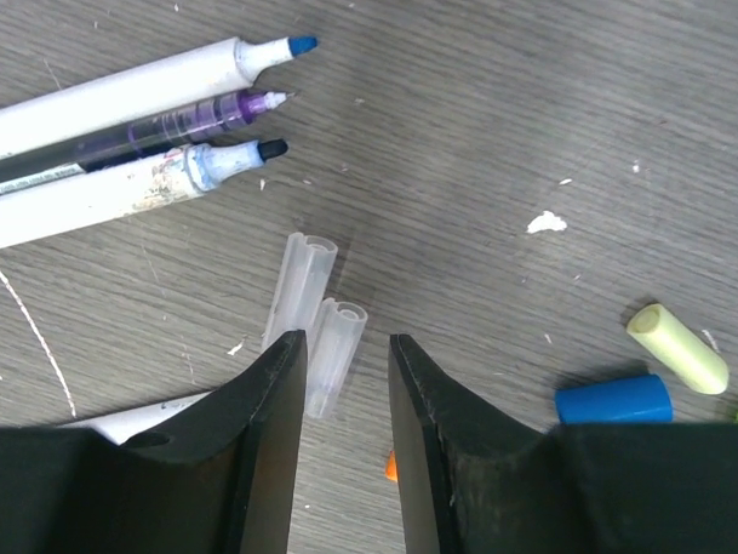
[request] Compute the depth of the point at (97, 170) in camera coordinates. A rough figure will do. Write numbers in words.
[reply] One hundred forty-seven millimetres
[request] Is the point at (629, 329) more than 100 millimetres from where the picture was taken? Return a boolean.
[reply] True
[request] Estimate how far from the lens the point at (76, 28) is. A rough figure will do. Write numbers in words.
[reply] One hundred forty millimetres
[request] Need depth of the point at (79, 256) from the camera. A rough figure will do. Write numbers in words.
[reply] One hundred sixty-six millimetres
[request] distance from the point at (562, 300) to the point at (190, 301)? A rough figure will do. Write numbers in words.
[reply] One hundred seventeen millimetres
